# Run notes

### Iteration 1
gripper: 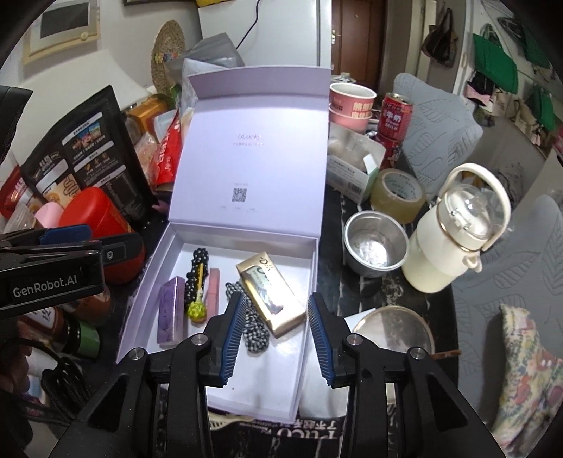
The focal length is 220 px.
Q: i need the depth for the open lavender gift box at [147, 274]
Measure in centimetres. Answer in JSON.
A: {"value_cm": 25.6}
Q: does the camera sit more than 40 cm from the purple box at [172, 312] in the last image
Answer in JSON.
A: {"value": false}
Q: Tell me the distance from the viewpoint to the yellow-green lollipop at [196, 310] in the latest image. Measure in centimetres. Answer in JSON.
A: {"value_cm": 25.3}

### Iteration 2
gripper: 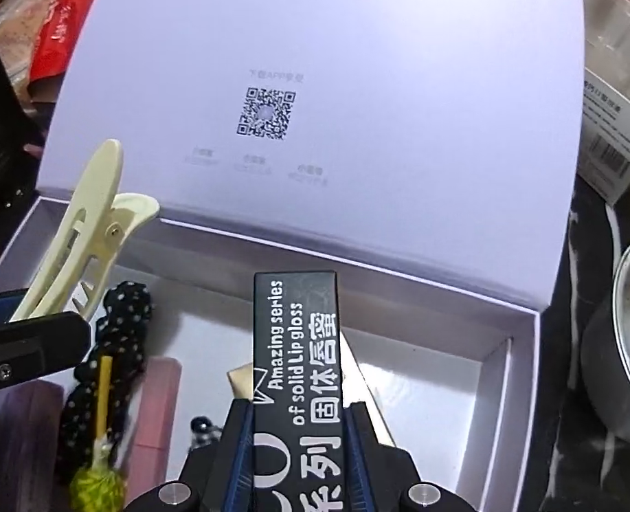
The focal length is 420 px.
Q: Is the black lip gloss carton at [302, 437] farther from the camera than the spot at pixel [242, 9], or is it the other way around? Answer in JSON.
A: {"value": "spot at pixel [242, 9]"}
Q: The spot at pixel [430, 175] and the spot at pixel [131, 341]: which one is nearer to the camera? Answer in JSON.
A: {"value": "spot at pixel [430, 175]"}
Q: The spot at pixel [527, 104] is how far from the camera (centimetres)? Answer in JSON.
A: {"value_cm": 12.8}
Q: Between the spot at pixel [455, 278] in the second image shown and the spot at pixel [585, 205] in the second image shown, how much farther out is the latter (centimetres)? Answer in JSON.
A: {"value_cm": 9.1}
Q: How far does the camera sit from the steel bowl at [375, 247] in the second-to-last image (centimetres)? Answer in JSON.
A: {"value_cm": 31.1}
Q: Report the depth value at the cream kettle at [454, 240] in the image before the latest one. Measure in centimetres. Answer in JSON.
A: {"value_cm": 18.2}
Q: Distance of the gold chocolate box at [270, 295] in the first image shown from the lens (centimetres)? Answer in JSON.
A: {"value_cm": 24.7}
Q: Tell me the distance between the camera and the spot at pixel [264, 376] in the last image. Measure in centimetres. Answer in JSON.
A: {"value_cm": 11.3}
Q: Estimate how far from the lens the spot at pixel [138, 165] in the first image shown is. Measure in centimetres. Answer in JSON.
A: {"value_cm": 29.2}
